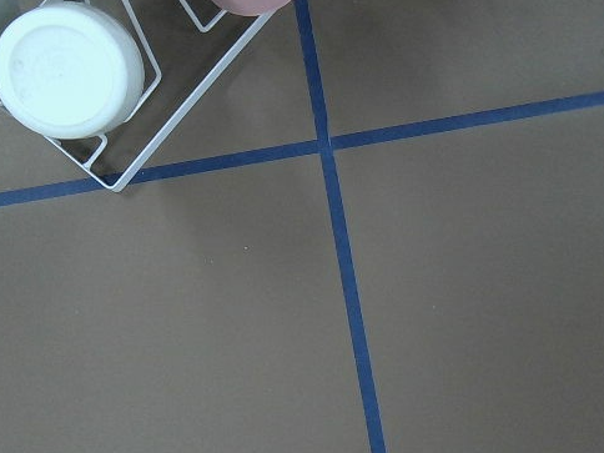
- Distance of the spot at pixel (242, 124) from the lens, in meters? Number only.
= 0.419
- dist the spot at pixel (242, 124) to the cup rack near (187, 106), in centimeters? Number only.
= 4.1
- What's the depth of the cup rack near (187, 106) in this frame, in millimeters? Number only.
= 417
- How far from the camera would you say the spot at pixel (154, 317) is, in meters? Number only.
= 0.405
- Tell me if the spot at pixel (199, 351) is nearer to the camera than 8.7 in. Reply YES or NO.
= NO
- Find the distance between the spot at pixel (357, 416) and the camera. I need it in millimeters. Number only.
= 397
